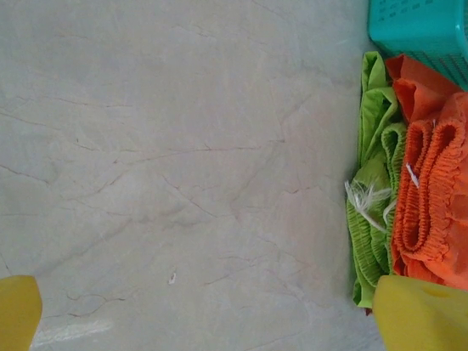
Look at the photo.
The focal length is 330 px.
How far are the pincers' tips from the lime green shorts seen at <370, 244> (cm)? Around 38.4 centimetres
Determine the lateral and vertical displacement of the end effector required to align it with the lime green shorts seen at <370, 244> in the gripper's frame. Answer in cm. Right 20.7 centimetres, down 19.3 centimetres
